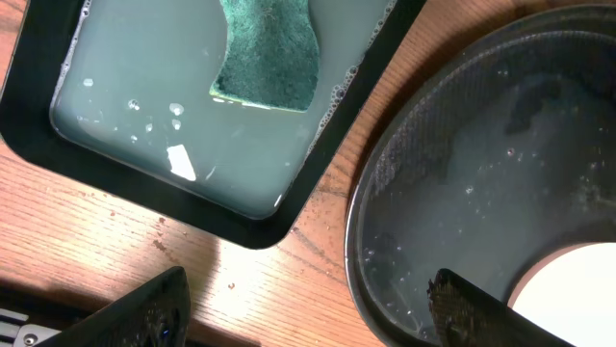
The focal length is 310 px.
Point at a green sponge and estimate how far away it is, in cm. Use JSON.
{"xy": [267, 48], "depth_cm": 18.5}
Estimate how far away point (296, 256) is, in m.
0.282
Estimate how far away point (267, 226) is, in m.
0.252
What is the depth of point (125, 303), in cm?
6.9
